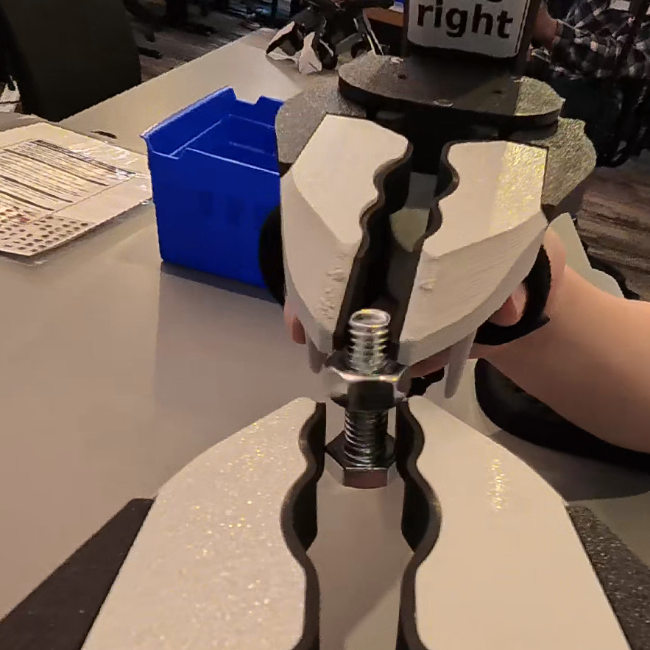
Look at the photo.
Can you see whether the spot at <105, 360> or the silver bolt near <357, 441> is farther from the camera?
the spot at <105, 360>

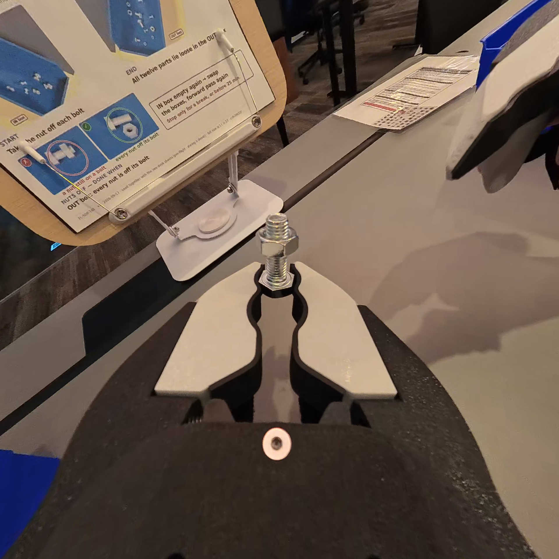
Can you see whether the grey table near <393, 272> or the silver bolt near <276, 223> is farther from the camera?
the grey table

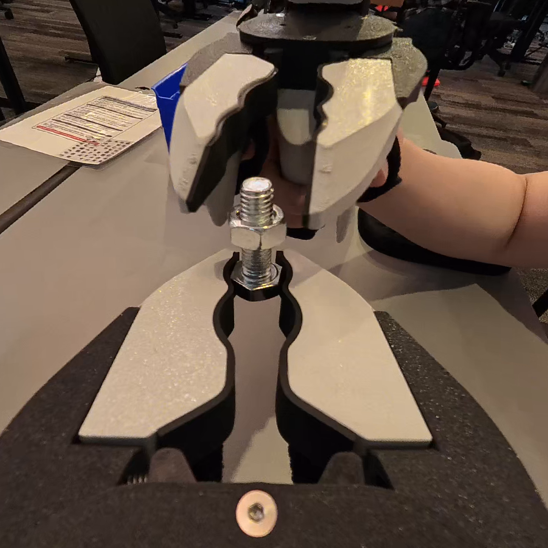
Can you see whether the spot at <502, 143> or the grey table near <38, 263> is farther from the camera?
the spot at <502, 143>

